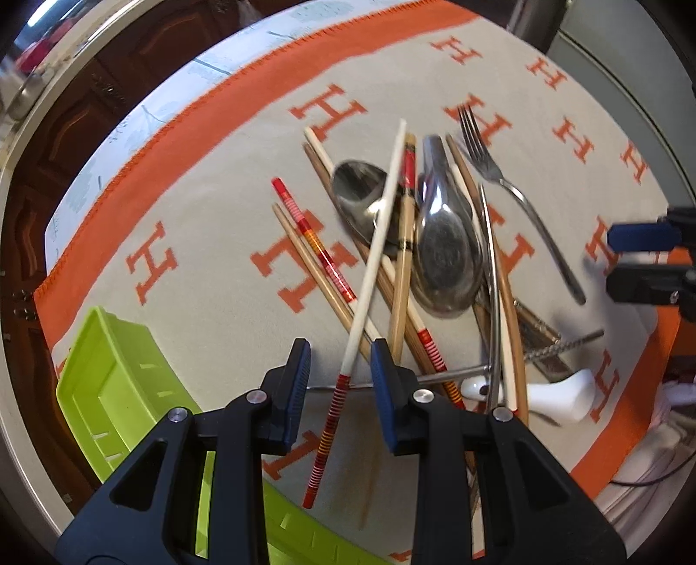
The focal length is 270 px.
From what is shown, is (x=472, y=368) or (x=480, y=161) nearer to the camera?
(x=472, y=368)

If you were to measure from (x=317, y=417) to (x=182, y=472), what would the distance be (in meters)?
0.097

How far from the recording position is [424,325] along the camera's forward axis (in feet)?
0.443

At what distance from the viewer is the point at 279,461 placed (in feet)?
0.423

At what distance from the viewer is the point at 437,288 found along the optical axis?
13.1cm

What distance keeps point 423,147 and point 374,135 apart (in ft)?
0.113

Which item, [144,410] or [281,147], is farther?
[281,147]

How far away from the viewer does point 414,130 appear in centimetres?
16.5

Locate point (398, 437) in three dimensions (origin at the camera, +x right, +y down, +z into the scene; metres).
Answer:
(0.017, 0.048, 0.066)

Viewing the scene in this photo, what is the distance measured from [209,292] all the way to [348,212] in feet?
0.321

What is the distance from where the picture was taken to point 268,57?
0.648 feet

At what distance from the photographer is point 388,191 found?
13.6 centimetres

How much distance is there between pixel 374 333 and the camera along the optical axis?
5.44 inches

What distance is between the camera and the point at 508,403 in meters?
0.108

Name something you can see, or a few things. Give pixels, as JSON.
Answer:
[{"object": "lime-green plastic tray", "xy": [109, 374]}]

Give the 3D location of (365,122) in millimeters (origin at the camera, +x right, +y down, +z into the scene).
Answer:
(17, -107, 169)

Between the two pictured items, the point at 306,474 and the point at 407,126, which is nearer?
the point at 306,474

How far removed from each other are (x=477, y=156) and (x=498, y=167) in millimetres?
17
